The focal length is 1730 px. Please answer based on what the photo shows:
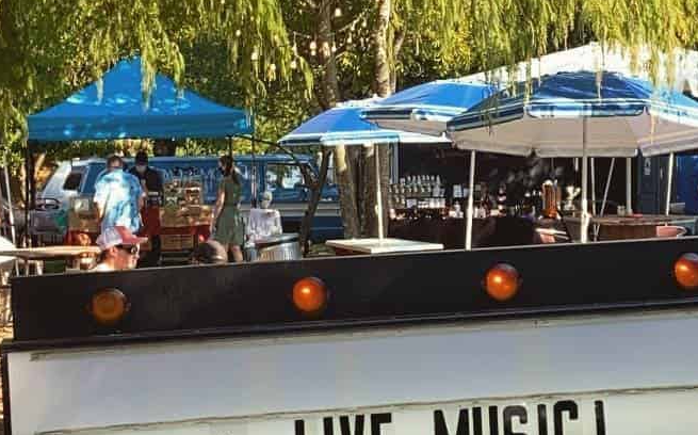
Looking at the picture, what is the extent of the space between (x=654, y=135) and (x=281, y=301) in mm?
13615

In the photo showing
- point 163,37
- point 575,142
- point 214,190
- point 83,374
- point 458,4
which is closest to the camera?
point 83,374

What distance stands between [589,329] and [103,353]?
101cm

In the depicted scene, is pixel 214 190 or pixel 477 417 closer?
pixel 477 417

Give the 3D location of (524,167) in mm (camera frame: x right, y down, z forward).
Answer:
(3591, -1011, 35204)

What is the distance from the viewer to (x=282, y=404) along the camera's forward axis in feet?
11.9

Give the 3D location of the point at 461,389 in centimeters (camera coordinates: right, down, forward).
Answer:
(24, 36, 364)

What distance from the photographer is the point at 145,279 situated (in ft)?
11.6

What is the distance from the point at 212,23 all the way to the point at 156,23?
1331mm

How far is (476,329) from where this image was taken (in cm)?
361

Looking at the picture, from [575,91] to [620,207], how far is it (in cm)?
1894

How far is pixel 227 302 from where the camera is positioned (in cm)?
358

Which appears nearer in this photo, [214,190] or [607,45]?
[607,45]

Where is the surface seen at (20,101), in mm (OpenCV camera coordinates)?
(-2277, -804, 12056)

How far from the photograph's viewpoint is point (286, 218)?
31.5 meters

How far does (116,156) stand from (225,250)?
6.10ft

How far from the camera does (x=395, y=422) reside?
3.64 meters

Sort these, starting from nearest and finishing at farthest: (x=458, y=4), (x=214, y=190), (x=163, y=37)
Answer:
(x=458, y=4) → (x=163, y=37) → (x=214, y=190)

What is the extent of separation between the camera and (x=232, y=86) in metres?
34.3

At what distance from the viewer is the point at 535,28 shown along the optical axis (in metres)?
7.37

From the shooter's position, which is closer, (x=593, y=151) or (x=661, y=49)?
(x=661, y=49)

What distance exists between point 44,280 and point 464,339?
869mm

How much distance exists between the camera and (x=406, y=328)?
362 cm
